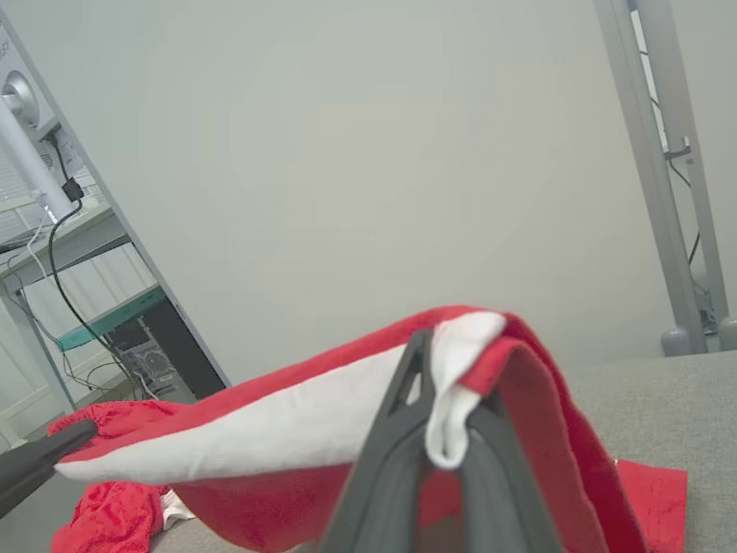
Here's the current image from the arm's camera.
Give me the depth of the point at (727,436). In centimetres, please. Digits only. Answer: 27.2
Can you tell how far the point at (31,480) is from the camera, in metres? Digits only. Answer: 0.257
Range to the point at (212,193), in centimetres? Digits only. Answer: 91.9
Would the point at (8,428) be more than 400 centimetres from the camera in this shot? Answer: no
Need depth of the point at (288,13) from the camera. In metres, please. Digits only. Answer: 0.705
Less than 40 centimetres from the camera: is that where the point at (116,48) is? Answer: no
